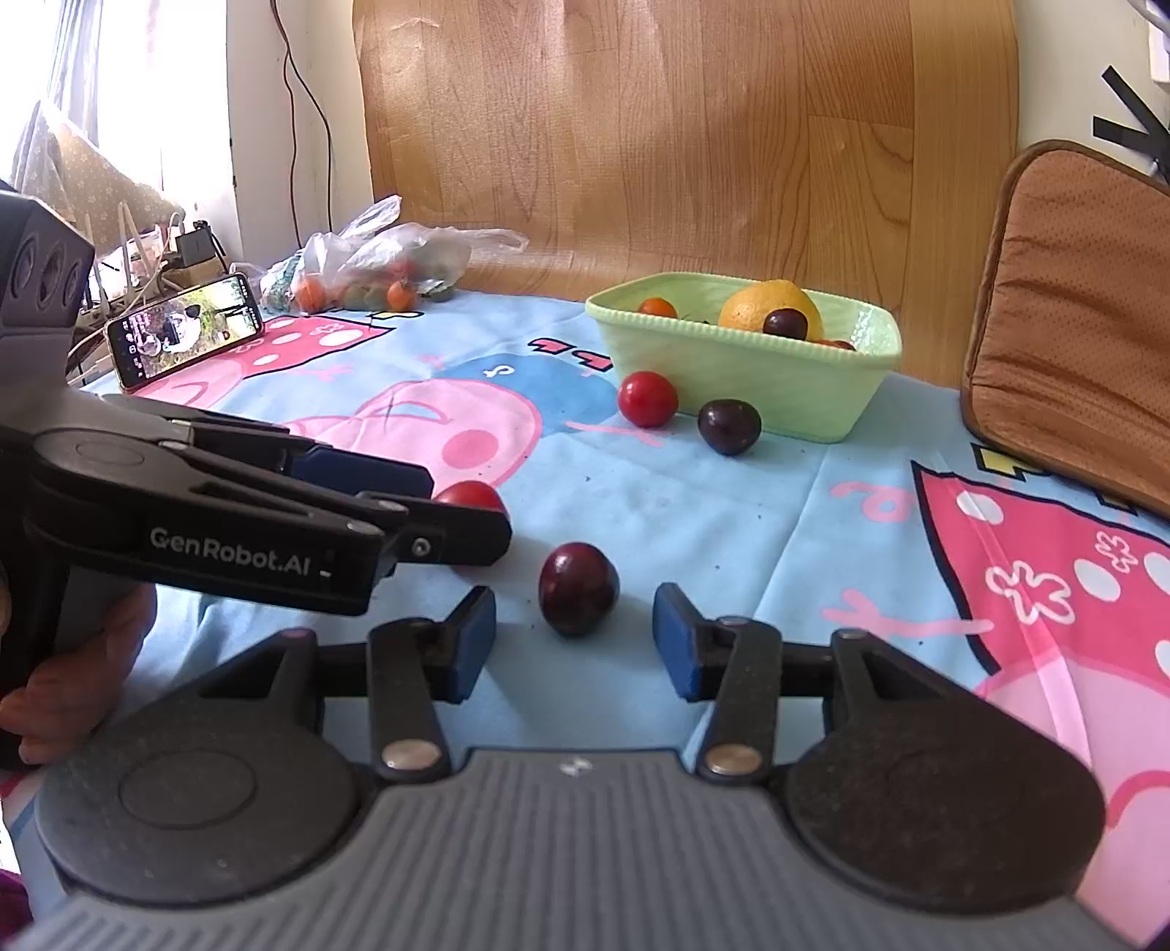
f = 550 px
To grasp the red cherry tomato at (648, 401), the gripper must open about 29 mm.
The estimated depth of the phone from the camera is 381 mm.
A straight line from the red cherry tomato at (648, 401) to the phone at (152, 341) would be 449 mm long.
